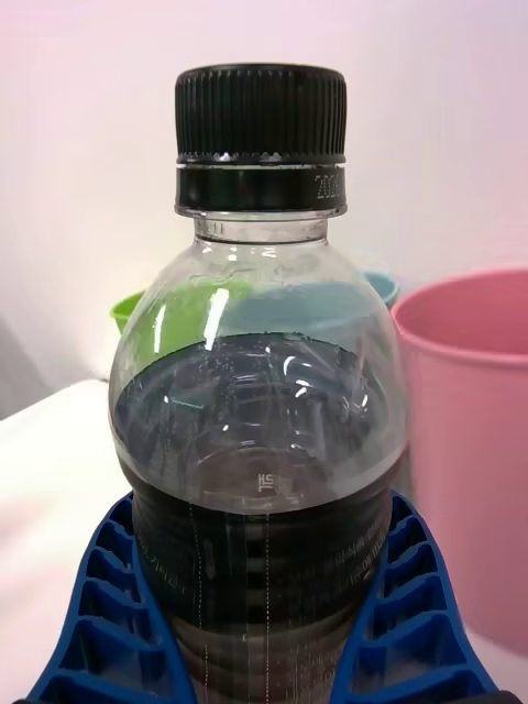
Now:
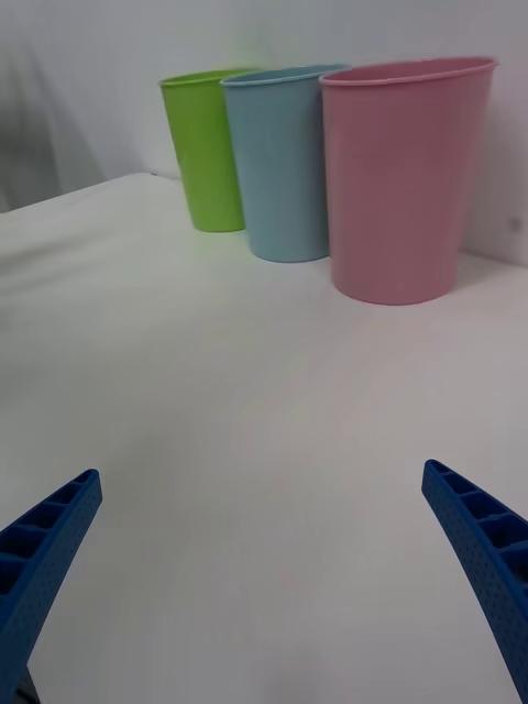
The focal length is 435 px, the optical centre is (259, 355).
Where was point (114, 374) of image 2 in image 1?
out of view
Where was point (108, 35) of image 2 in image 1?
[44, 251]
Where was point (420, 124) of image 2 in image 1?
out of view
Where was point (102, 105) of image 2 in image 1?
[40, 316]
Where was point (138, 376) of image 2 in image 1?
out of view
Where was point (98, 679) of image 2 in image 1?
out of view
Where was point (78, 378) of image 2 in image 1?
out of view
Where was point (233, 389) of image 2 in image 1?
out of view
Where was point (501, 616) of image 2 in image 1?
on the gripper
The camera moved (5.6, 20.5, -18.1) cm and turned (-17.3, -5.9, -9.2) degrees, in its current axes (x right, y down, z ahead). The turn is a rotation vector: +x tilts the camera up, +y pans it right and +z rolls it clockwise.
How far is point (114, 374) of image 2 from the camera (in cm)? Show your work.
In image 1: out of view, so can't triangulate
Estimated depth ≈ 44.6 cm
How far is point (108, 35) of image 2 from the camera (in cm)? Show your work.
In image 1: (44, 251)
Lens distortion: too large to triangulate
Estimated depth ≈ 93.7 cm
